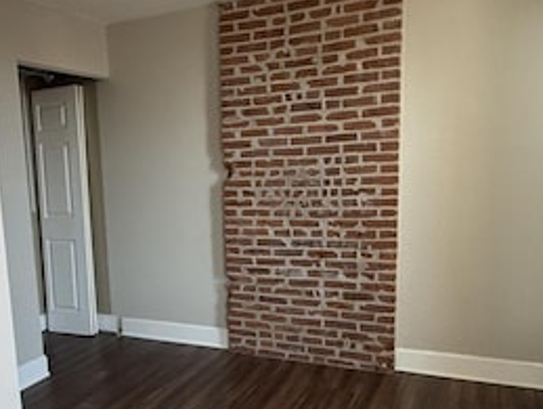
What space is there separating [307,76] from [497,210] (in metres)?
1.43

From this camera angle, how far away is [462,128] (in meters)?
3.37

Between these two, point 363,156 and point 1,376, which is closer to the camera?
point 1,376

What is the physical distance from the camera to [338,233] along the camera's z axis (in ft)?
11.9

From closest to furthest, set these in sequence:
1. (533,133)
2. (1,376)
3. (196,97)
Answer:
(1,376) → (533,133) → (196,97)

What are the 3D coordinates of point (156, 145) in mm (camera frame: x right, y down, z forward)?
(-917, -433, 4109)

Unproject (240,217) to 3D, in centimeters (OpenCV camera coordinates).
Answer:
(-25, 11, 386)

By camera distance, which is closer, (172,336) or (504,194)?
(504,194)

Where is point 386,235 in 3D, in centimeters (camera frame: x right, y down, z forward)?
(71, 22, 352)

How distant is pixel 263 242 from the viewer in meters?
3.81

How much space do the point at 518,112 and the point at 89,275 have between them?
10.7ft

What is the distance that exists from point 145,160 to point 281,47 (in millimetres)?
1336

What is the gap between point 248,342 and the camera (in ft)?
12.7

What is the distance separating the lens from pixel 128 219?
4238 millimetres

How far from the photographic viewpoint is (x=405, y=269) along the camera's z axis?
351 cm

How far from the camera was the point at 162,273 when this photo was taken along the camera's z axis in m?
4.18

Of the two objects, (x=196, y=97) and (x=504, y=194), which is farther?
(x=196, y=97)

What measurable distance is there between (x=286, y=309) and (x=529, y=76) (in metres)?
2.02

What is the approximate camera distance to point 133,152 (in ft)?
13.7

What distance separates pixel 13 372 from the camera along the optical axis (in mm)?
1565

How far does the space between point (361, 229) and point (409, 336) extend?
755 millimetres

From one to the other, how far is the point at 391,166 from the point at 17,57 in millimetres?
2460

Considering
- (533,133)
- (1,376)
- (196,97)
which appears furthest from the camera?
(196,97)
